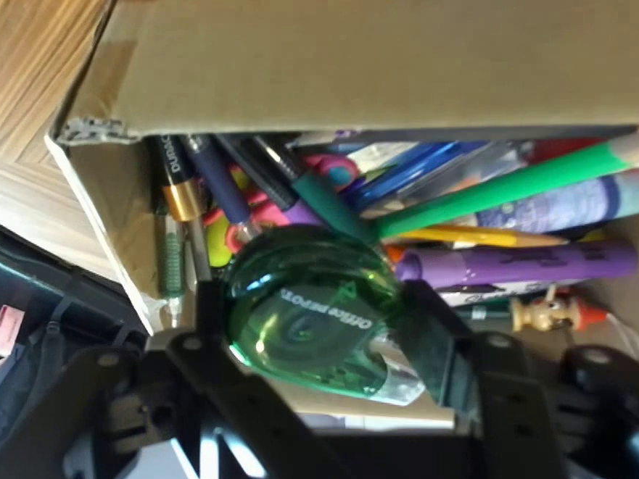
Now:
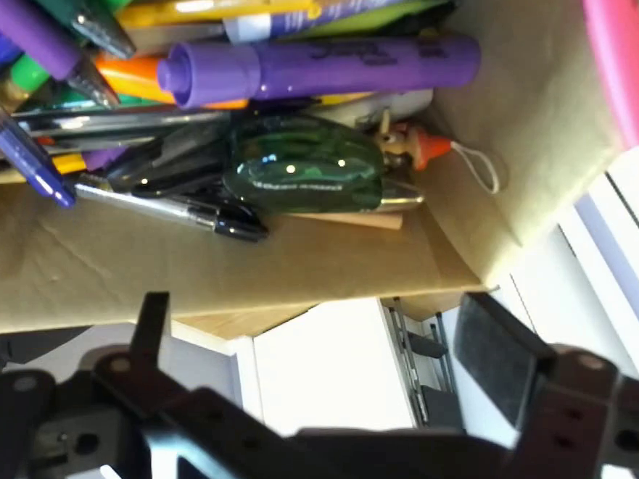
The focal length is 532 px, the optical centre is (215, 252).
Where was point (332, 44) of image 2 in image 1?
[517, 251]
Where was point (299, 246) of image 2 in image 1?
hidden
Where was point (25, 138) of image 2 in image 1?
hidden
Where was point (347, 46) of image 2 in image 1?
[529, 253]
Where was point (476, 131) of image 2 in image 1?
[631, 313]
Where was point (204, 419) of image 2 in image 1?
on the gripper
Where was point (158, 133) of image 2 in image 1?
hidden
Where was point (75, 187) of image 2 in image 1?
hidden
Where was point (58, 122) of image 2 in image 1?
hidden
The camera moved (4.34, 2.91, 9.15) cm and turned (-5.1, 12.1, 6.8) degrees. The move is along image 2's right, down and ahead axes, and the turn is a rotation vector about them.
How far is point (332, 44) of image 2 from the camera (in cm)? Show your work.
In image 1: (517, 251)
Lens distortion: small
With the camera's turn undone = (517, 251) rotated by (5.1, -12.1, -6.8) degrees = (379, 179)
Parallax in y = 179 - 44 = 135 px
Pixels from centre = 179 - 252 = -73 px
Depth = (focal length * move down - pixels from centre * move ahead) / parallax = (532 * 2.91 - (-73) * 9.15) / 135 = (1548.12 - (-667.95)) / 135 = 2216.07 / 135 = 16.4 cm
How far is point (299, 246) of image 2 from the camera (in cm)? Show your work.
In image 1: hidden, so can't triangulate
Depth by eye ~ 21.7 cm
